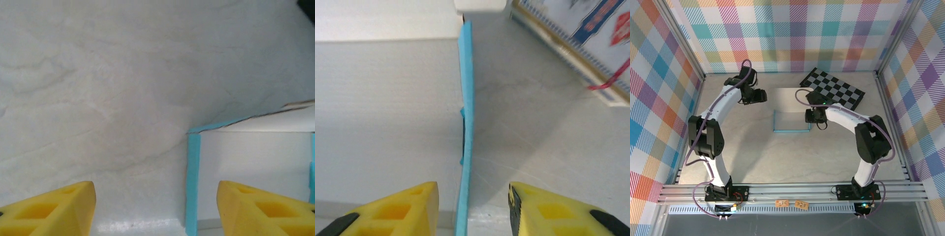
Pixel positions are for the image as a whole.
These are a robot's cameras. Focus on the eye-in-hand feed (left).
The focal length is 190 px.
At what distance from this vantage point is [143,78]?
226mm

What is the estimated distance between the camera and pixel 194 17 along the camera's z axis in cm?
23.5

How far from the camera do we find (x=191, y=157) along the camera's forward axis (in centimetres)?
24.2

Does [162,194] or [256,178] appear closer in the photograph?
[162,194]

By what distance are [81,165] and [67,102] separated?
7.2 cm

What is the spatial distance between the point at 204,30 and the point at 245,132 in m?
0.14

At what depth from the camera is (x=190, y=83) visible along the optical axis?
239 mm

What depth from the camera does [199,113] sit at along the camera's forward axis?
24.4 cm

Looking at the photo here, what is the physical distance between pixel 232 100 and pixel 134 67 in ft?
0.44

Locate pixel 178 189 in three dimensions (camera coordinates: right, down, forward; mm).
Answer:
(31, 90, 244)

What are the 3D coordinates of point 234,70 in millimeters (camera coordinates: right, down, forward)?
(105, -63, 251)

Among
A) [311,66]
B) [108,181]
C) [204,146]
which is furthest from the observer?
[311,66]

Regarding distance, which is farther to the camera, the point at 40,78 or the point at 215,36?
the point at 215,36

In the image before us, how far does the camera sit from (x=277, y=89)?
0.27 metres

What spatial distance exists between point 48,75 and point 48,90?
0.01 metres

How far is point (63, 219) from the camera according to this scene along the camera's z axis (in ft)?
0.21

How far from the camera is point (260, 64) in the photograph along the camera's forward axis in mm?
258
